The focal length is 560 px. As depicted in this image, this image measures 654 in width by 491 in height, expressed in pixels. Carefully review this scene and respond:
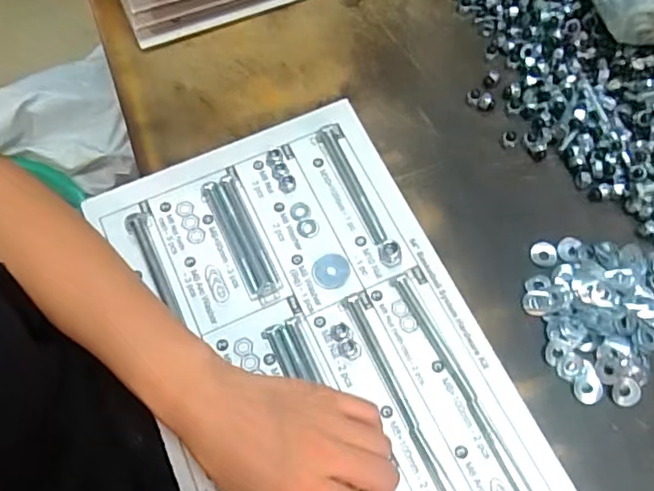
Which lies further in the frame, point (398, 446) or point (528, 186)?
point (528, 186)

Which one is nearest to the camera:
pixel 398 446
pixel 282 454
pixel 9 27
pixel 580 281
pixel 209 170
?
pixel 282 454

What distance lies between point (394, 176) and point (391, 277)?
94 millimetres

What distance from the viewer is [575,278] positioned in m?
0.425

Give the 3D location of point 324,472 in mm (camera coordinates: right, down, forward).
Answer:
(-1, 127, 306)

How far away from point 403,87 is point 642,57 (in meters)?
0.193

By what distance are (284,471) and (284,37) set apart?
1.313 feet

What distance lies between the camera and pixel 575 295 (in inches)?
16.42

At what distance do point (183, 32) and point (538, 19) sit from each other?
1.062 ft

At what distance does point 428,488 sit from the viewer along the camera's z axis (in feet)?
1.207

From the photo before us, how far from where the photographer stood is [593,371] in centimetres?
39.6

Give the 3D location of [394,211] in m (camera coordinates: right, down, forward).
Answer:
(0.055, -0.027, 0.457)

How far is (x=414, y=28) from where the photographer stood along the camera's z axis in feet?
1.781

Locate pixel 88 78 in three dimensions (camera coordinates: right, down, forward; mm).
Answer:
(-460, -321, 1106)

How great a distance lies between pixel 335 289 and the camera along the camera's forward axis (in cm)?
42.9

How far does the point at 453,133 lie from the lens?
1.611 ft

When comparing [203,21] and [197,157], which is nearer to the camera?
[197,157]

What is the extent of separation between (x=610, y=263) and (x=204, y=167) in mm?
331

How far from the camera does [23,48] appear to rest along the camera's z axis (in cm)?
161.7

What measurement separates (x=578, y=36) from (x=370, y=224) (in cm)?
24.7

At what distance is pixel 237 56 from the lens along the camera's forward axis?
0.524m

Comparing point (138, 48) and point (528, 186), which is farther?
point (138, 48)

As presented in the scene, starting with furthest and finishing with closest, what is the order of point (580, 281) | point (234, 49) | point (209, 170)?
1. point (234, 49)
2. point (209, 170)
3. point (580, 281)
